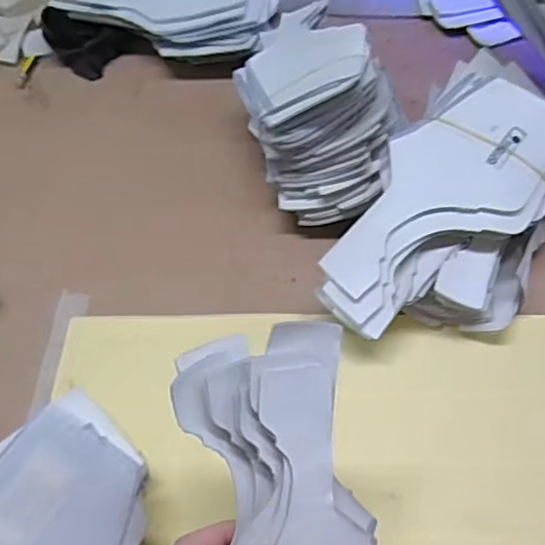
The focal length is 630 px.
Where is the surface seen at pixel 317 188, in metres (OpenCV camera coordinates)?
(0.034, -0.063, 0.484)

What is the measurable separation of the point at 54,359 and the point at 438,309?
0.914ft

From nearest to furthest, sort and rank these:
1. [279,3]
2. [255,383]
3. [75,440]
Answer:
[255,383], [75,440], [279,3]

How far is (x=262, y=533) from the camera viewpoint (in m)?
0.292

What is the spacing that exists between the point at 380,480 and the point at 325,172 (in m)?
0.227

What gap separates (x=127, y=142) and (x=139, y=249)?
4.95 inches

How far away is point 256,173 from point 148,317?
0.158 metres

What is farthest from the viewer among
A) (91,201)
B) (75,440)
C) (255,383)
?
(91,201)

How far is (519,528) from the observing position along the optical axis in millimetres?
365

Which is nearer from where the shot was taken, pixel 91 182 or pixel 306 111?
pixel 306 111

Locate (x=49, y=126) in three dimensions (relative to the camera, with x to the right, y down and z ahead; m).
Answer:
(-0.205, -0.133, 0.609)

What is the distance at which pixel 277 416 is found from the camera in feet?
0.963

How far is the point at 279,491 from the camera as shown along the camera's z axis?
29.6 cm

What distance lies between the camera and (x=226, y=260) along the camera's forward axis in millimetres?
514

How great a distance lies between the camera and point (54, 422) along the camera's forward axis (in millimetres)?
362

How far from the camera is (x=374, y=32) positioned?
2.149 feet

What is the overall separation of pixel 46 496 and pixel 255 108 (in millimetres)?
320

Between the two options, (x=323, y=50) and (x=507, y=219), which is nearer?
(x=507, y=219)

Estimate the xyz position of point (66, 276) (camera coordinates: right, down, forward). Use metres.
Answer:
(-0.161, 0.004, 0.504)

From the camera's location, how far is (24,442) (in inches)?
14.01

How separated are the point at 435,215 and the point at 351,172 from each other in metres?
0.082

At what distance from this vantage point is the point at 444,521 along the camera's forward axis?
37.3cm

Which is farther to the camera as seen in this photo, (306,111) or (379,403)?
(306,111)
